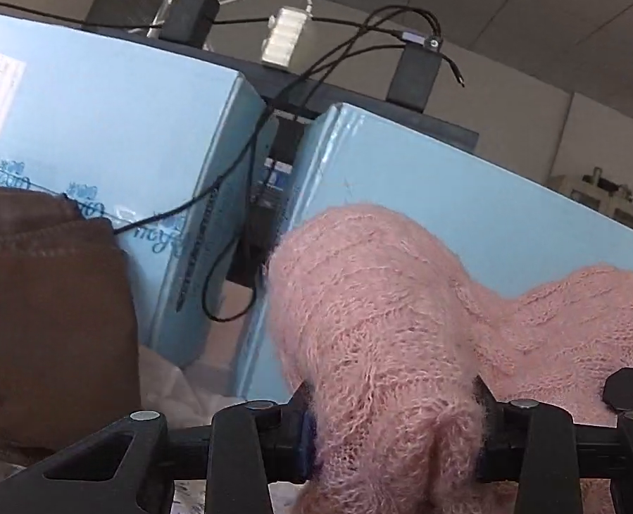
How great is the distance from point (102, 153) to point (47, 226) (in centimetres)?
8.3

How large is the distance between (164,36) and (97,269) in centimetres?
28.1

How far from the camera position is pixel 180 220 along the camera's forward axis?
0.401 meters

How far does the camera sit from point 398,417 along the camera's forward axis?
0.099 metres

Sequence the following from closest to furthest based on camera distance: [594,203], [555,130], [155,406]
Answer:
1. [155,406]
2. [594,203]
3. [555,130]

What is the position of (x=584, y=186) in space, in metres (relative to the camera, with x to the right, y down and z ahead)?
(2.043, -0.552, 3.647)

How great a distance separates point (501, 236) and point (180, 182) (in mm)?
264

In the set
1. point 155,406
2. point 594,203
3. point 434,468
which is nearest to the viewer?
point 434,468

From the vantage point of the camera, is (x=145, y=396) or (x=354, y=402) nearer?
(x=354, y=402)

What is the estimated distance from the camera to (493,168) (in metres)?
0.411

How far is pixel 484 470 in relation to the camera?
0.095m

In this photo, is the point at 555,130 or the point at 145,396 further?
the point at 555,130

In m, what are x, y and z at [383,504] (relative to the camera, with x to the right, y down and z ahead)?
(0.012, 0.051, 0.100)

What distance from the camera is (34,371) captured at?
249 millimetres

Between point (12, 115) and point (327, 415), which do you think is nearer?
point (327, 415)

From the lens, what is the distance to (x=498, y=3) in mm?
3086

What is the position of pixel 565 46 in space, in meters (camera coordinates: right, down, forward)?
(1.753, -1.540, 3.277)

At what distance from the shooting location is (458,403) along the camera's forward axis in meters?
0.100

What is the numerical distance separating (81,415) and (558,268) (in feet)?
1.276

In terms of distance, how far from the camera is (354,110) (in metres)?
0.391

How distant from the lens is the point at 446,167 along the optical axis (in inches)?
15.92

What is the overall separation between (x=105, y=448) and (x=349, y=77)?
4313mm

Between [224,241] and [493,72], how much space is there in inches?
163.63
